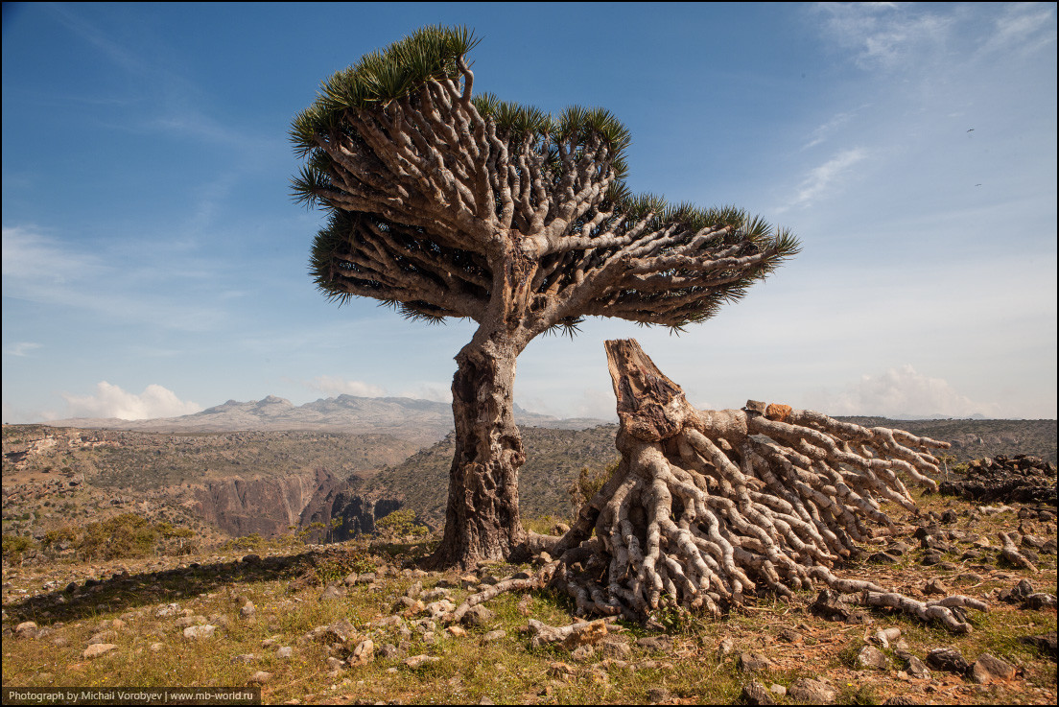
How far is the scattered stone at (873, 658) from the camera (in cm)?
395.9
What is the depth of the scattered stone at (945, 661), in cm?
377.7
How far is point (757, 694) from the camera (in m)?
3.53
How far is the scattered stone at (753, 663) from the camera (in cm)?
400.4
